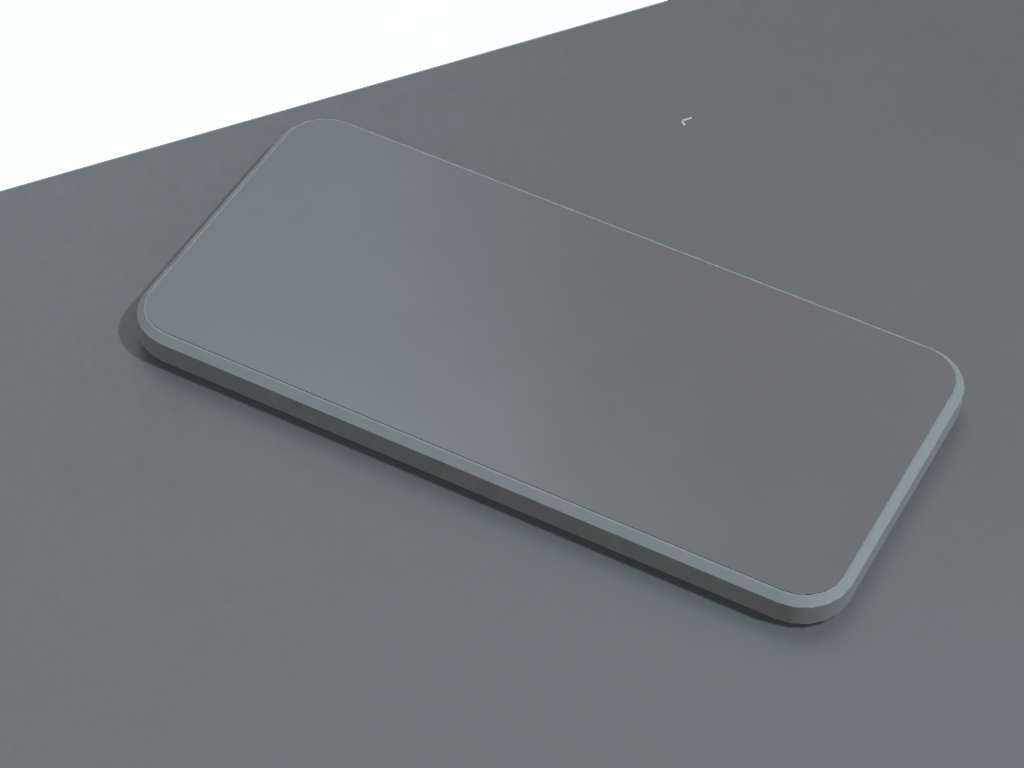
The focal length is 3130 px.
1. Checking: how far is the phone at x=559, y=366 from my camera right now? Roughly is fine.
64 cm.
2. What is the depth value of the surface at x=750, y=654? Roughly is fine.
Depth: 60 cm.
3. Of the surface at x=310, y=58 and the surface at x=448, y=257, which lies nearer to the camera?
The surface at x=448, y=257, it seems.
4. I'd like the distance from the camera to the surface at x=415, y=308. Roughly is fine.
Somewhere near 65 cm.
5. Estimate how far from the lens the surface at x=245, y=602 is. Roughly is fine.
I'd say 61 cm.
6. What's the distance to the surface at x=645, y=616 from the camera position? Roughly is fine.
About 61 cm.
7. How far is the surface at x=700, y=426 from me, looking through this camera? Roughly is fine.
It's roughly 63 cm from the lens.
